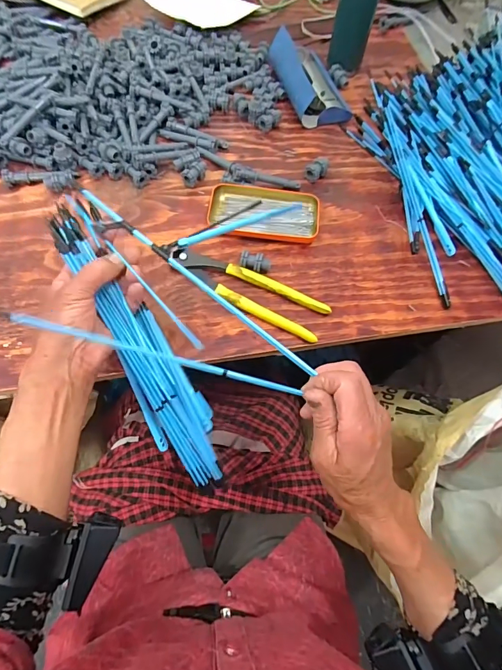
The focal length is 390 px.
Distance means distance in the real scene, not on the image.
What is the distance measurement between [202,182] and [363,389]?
393 millimetres

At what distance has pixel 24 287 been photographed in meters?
0.483

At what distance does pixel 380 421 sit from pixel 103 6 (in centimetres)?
88.0

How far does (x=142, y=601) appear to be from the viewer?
45.3cm

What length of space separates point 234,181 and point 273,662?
20.56 inches

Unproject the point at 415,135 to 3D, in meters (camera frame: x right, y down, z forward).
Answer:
(0.241, -0.291, 0.572)

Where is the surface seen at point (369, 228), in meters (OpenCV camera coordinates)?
(0.165, -0.148, 0.545)

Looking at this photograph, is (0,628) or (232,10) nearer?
(0,628)

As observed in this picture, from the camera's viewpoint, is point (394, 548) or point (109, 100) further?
point (109, 100)

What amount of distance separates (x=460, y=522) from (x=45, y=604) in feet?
1.964

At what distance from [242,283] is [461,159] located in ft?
1.171

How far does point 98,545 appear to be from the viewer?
33.2 cm

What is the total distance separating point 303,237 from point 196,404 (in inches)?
10.38

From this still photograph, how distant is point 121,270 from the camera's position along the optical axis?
368 millimetres

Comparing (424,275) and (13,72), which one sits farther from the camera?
(13,72)

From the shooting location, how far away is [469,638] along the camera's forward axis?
1.018ft

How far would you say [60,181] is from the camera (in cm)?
54.7

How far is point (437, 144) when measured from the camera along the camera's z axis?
0.557 m

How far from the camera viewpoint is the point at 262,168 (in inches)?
23.12

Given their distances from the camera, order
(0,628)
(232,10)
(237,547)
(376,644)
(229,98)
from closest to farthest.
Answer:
(0,628)
(376,644)
(237,547)
(229,98)
(232,10)

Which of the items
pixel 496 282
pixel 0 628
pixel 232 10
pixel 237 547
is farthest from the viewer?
pixel 232 10

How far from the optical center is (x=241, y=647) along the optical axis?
294 mm

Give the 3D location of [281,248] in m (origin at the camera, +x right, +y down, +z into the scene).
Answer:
(0.040, -0.114, 0.521)
